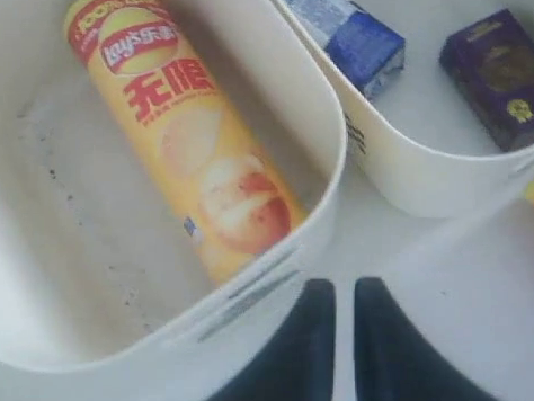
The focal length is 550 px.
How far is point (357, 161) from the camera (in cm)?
34.3
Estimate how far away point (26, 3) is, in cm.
35.5
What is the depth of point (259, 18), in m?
0.279
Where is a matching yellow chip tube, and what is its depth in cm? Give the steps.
Position in the image: (189, 134)
Edge pixels: (135, 149), (224, 96)
Span in the image = sqrt((224 - 135)**2 + (149 - 96)**2) = 104 px
Actual span ~ 6.2 cm
Distance from the camera = focal length * actual span / span in the image = 550 * 6.2 / 104 = 32.8 cm
